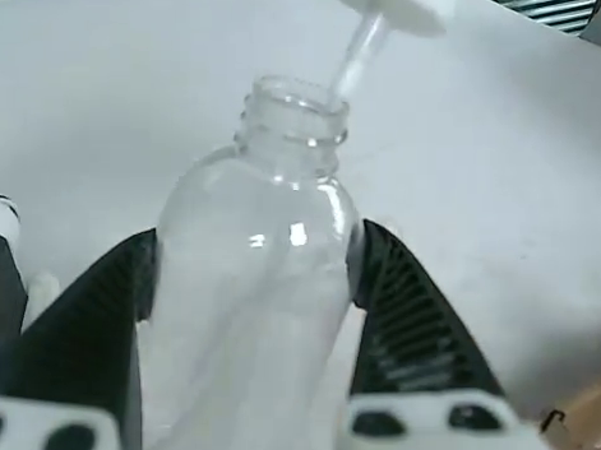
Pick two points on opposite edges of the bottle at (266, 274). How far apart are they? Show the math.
Actual size ≈ 4.1 cm
Endpoints: (161, 258), (348, 288)
Size in pixels = √((348 − 161)² + (288 − 258)²) = 189 px
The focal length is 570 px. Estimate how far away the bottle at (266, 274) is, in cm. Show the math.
Depth = focal length × actual size / size in pixels = 570 × 4.1 / 189 = 12.4 cm
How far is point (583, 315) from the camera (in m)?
0.296
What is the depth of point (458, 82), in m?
0.481
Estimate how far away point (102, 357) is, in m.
0.089
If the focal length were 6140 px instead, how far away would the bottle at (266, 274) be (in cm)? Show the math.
Depth = focal length × actual size / size in pixels = 6140 × 4.1 / 189 = 133.2 cm
